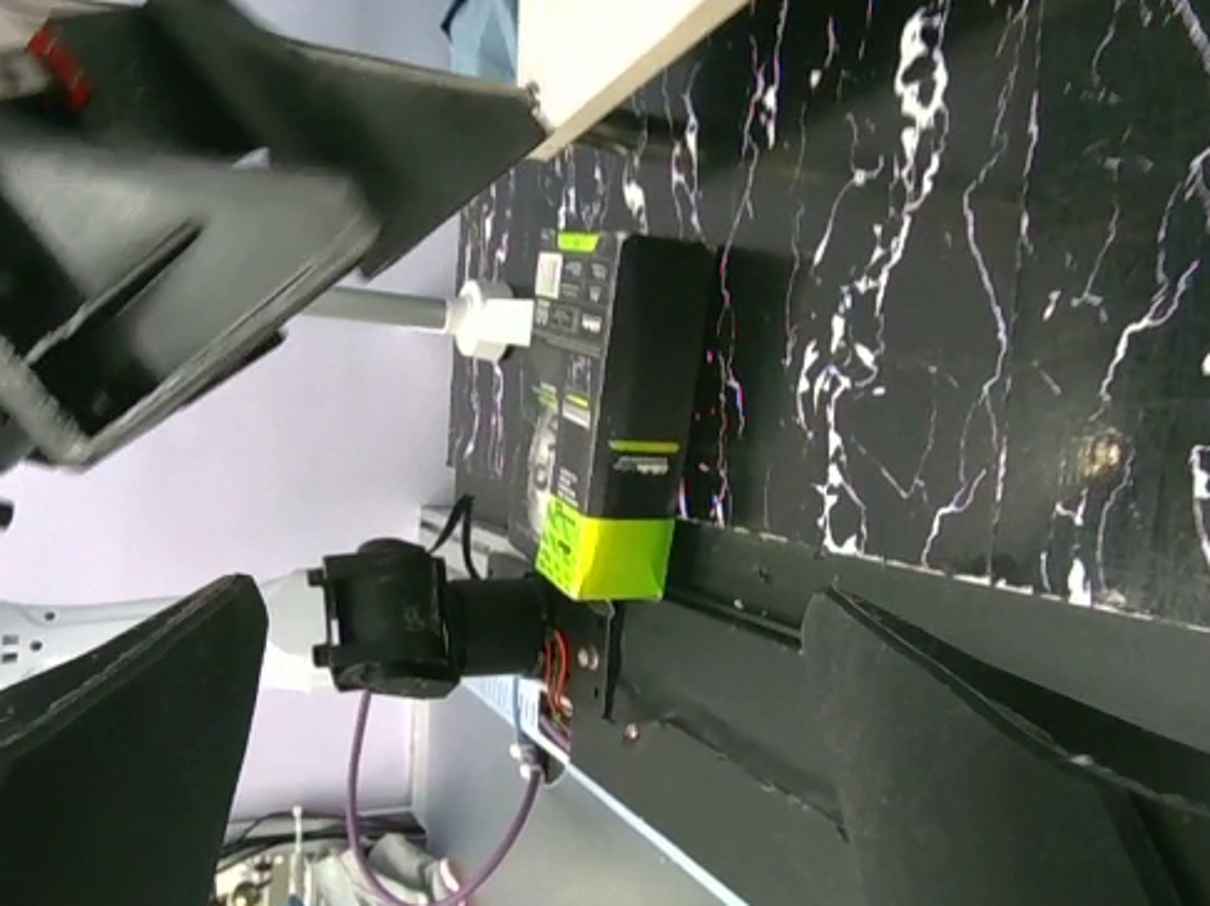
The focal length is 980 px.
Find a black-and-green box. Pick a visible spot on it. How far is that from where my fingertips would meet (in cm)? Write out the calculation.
Where the fingertips would meet: pixel (523, 613), depth ≈ 14.9 cm
Black-and-green box: pixel (621, 299), depth ≈ 45.8 cm
Forward = object depth - fingertip depth = 45.8 - 14.9 = 30.9 cm
Right of the fingertips ≈ 4.2 cm
Down from the fingertips ≈ -10.7 cm
Straight-line distance = sqrt(forward^2 + right^2 + down^2) = sqrt(30.9^2 + 4.2^2 + (-10.7)^2) = 33.0 cm
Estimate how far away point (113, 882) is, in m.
0.10
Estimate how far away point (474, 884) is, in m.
0.70
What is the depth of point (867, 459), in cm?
37.5
